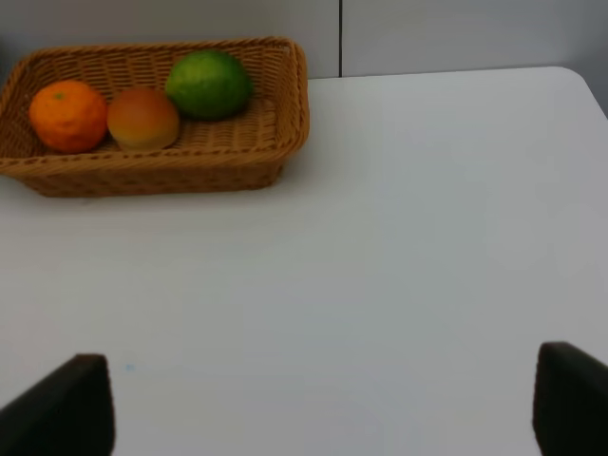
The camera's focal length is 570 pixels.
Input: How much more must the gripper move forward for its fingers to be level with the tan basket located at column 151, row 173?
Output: 0.387 meters
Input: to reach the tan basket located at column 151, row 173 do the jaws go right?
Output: no
